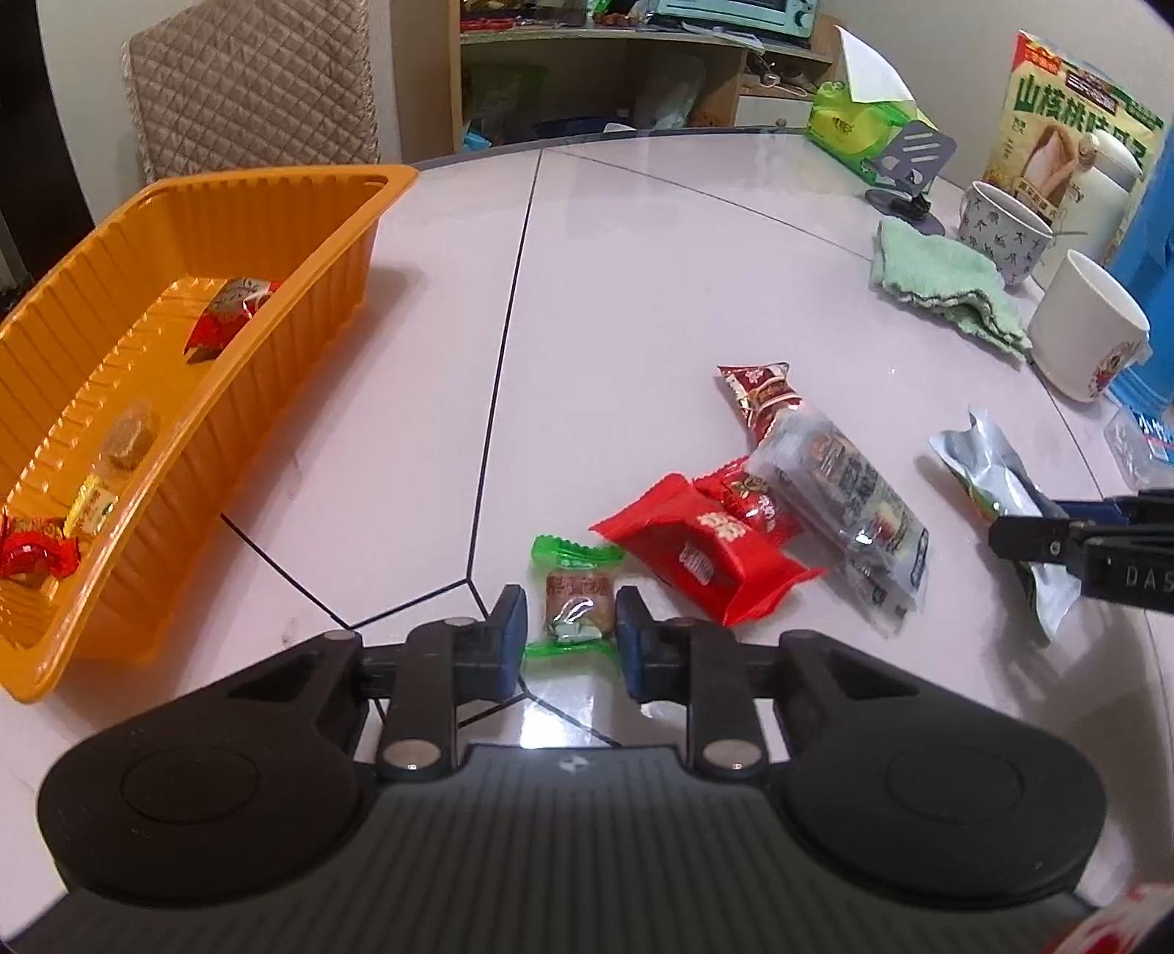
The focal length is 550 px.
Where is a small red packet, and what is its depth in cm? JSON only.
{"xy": [723, 564], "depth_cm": 15.3}
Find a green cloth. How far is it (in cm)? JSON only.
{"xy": [935, 273], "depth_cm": 29.5}
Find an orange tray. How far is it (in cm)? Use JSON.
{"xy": [128, 336], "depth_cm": 24.8}
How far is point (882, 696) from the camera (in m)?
0.07
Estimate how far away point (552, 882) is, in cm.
4.1
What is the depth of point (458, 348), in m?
0.25
